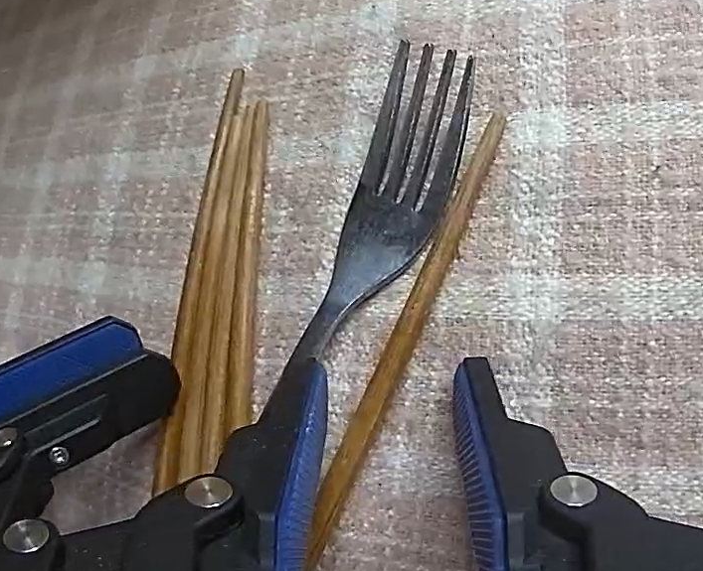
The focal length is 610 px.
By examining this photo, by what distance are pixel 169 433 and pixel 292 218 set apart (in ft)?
0.22

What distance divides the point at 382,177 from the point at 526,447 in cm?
8.0

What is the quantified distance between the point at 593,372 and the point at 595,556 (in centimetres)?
6.0

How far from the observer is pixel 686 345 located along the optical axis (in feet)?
0.36

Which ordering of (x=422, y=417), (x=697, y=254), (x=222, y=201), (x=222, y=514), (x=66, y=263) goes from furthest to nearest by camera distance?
1. (x=66, y=263)
2. (x=222, y=201)
3. (x=422, y=417)
4. (x=697, y=254)
5. (x=222, y=514)

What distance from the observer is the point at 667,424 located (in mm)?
108

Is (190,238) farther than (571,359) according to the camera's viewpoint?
Yes

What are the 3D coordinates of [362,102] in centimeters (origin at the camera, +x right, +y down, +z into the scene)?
(0.3, -4.8, 15.7)

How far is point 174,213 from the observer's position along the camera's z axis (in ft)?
0.60

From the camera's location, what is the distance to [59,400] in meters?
0.13

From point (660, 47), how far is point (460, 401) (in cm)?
9.3

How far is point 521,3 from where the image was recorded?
140 millimetres

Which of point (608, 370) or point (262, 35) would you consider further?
point (262, 35)

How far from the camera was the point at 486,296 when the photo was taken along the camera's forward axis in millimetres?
131

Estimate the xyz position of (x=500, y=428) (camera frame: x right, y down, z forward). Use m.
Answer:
(0.024, 0.024, 0.096)

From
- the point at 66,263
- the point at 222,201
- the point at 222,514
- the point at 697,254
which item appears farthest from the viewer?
the point at 66,263

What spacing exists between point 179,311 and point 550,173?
0.10 m

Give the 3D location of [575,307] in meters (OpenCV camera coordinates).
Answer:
(0.046, 0.005, 0.122)

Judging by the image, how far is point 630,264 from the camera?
118 millimetres

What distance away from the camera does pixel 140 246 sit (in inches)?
7.33

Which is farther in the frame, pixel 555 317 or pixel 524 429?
pixel 555 317

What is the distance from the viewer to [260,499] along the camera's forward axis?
84 mm

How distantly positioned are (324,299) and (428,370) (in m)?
0.03
